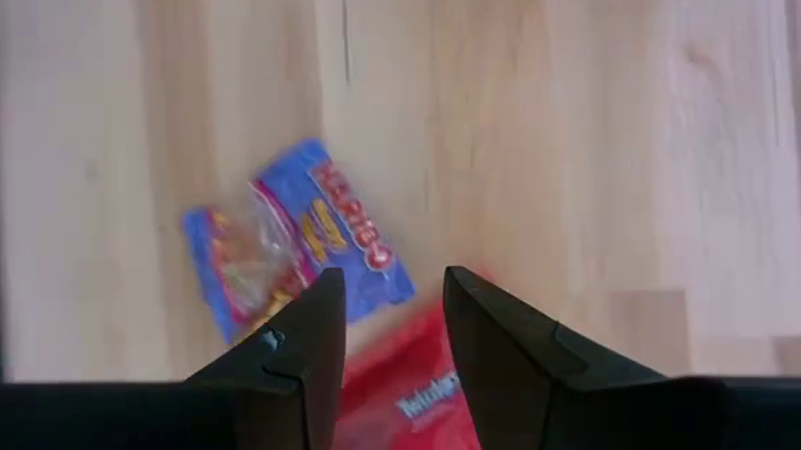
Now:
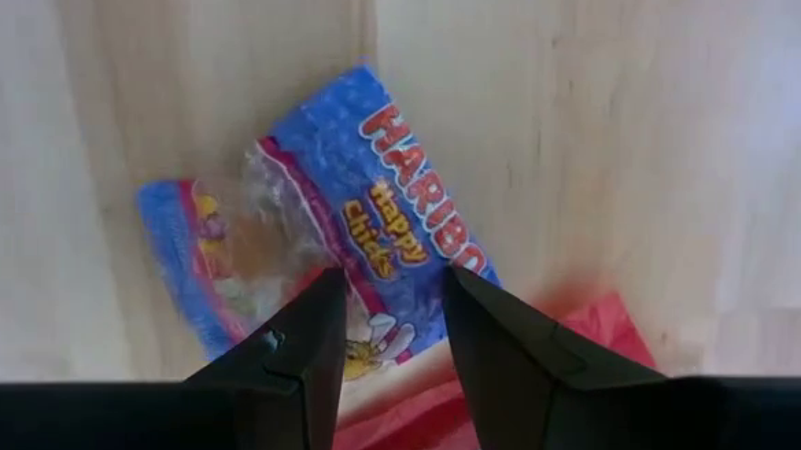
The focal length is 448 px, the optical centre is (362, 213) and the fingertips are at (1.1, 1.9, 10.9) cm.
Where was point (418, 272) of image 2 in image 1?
[344, 258]
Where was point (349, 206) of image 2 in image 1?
[303, 218]
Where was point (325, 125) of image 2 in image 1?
[289, 169]
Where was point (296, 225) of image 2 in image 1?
[273, 231]
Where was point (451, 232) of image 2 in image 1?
[367, 234]
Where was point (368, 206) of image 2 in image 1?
[313, 218]
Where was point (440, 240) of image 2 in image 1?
[359, 239]
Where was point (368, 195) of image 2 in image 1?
[313, 211]
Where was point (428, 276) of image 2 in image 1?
[351, 260]
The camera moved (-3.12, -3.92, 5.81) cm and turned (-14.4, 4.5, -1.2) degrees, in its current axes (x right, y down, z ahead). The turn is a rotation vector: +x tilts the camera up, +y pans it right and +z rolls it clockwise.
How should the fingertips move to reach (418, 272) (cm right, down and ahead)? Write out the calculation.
Same point in image 1: (344, 258)
Lens distortion: small
With the camera's turn undone = (344, 258) rotated by (14.4, -4.5, 1.2) degrees = (308, 144)
Shift in y = 144 - 272 = -128 px
Pixels from centre = 144 - 213 = -69 px
Depth = (focal length × move down - pixels from centre × move ahead) / shift = (448 × (-3.92) - (-69) × 5.81) / (-128) = (-1756.16 - (-400.89)) / (-128) = -1355.27 / (-128) = 10.6 cm
Right of the camera = (x - centre x) × depth / focal length = (418 - 362) × 10.6 / 448 = 1.3 cm
Down from the camera = (y - centre y) × depth / focal length = (272 - 213) × 10.6 / 448 = 1.4 cm
From the fingertips = (right, down, depth) - fingertips = (1.3, 1.4, 10.6) - (1.1, 1.9, 10.9) = (0.2, -0.5, -0.3) cm
Between the fingers? yes
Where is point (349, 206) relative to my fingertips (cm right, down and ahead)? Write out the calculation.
Same point in image 1: (303, 218)
Lens distortion: small
With the camera's turn undone = (303, 218) rotated by (14.4, -4.5, 1.2) degrees = (265, 101)
Shift in y = 101 - 206 = -105 px
Pixels from centre = 101 - 213 = -112 px
Depth = (focal length × move down - pixels from centre × move ahead) / shift = (448 × (-3.92) - (-112) × 5.81) / (-105) = (-1756.16 - (-650.72)) / (-105) = -1105.44 / (-105) = 10.5 cm
Right of the camera = (x - centre x) × depth / focal length = (349 - 362) × 10.5 / 448 = -0.3 cm
Down from the camera = (y - centre y) × depth / focal length = (206 - 213) × 10.5 / 448 = -0.2 cm
From the fingertips = (right, down, depth) - fingertips = (-0.3, -0.2, 10.5) - (1.1, 1.9, 10.9) = (-1.4, -2.1, -0.4) cm
Between the fingers? no
